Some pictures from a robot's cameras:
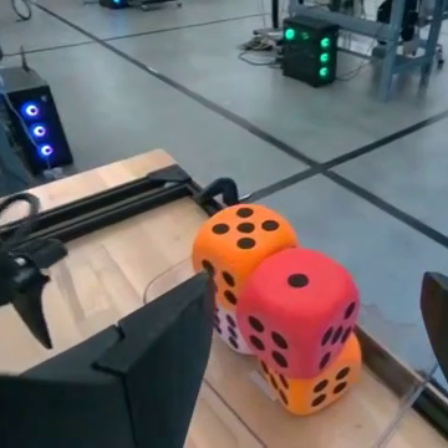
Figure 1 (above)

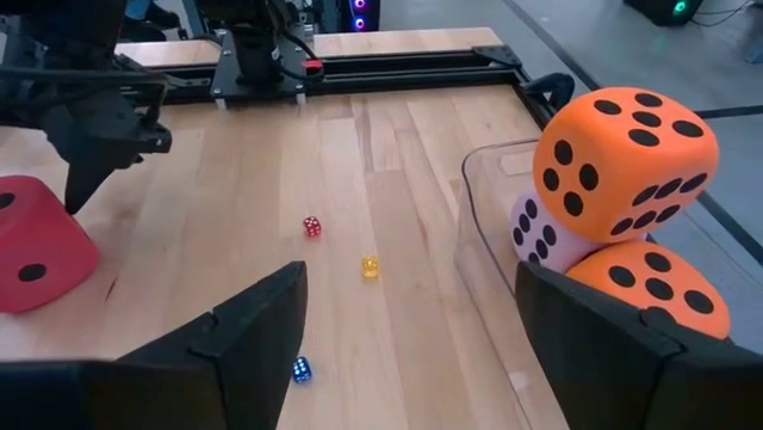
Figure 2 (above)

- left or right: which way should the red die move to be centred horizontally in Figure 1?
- Left.
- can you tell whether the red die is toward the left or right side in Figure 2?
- Left.
